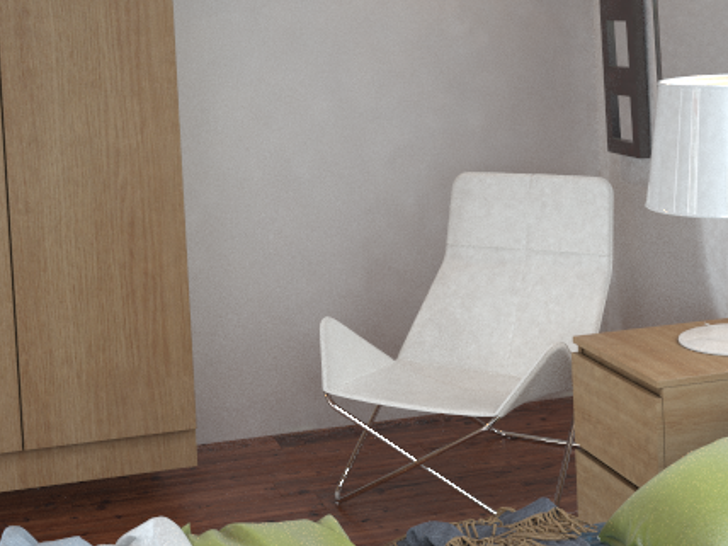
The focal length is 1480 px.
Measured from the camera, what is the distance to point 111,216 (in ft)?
12.4

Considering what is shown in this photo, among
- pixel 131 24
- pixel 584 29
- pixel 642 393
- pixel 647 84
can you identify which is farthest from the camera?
pixel 584 29

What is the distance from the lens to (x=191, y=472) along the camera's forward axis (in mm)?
4308

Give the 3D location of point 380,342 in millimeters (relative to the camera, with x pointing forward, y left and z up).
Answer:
(4655, -50, -208)

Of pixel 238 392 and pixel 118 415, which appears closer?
pixel 118 415

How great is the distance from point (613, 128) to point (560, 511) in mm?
2009

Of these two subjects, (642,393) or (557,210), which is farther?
(557,210)

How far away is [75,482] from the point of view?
4273 mm

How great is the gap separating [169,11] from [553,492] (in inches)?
63.2

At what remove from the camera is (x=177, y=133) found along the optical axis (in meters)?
3.77

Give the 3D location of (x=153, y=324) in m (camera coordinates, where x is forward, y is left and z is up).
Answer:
(3.85, 0.54, -0.13)

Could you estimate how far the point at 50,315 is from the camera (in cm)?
377

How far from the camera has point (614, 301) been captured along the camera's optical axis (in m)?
4.77

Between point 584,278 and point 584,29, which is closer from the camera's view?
point 584,278

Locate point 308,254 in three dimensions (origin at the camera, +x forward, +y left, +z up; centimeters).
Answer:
(455, 17, 6)

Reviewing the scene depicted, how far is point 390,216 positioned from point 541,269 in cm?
65

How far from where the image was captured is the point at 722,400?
3137mm

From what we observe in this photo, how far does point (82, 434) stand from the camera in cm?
385

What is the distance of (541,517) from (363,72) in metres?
2.03

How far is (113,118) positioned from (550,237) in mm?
1242

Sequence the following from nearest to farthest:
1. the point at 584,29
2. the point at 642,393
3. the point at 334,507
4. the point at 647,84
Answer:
the point at 642,393 → the point at 334,507 → the point at 647,84 → the point at 584,29

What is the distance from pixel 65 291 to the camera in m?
3.77

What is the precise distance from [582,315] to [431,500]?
24.6 inches
